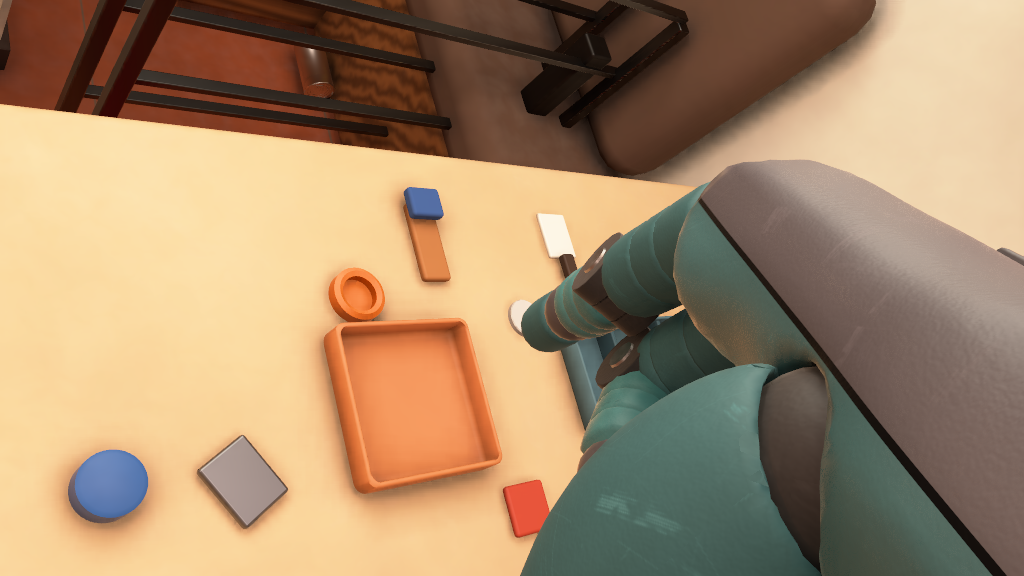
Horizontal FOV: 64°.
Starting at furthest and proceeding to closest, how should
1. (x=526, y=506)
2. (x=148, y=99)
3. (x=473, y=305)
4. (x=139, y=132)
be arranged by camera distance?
(x=148, y=99)
(x=473, y=305)
(x=526, y=506)
(x=139, y=132)

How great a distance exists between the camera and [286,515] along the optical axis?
2.190ft

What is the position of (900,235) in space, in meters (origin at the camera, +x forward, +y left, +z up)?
(0.090, -0.042, 0.006)

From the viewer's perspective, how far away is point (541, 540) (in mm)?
95

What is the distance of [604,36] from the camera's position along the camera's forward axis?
1.522 m

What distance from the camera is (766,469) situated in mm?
79

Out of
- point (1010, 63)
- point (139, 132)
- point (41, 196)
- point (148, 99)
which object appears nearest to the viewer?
point (41, 196)

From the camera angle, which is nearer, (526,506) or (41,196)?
(41,196)

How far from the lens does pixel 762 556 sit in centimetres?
7.7

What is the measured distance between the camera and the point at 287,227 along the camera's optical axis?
778 millimetres

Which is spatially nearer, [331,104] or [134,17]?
[331,104]

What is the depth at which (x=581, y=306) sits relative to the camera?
0.175m

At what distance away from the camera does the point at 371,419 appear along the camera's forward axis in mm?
746

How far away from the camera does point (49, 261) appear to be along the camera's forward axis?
632 millimetres

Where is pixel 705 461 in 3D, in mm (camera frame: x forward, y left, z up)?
(81, -19, -17)

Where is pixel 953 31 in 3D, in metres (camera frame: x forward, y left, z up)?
(1.210, -0.649, 0.377)

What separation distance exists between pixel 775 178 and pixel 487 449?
71.2 centimetres

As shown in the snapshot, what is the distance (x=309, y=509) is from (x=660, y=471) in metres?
0.647

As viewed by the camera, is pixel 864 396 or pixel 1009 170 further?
pixel 1009 170

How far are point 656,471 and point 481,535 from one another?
2.382ft

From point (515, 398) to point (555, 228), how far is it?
0.795ft

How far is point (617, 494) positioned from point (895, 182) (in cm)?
133.8

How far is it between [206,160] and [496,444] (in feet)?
1.240
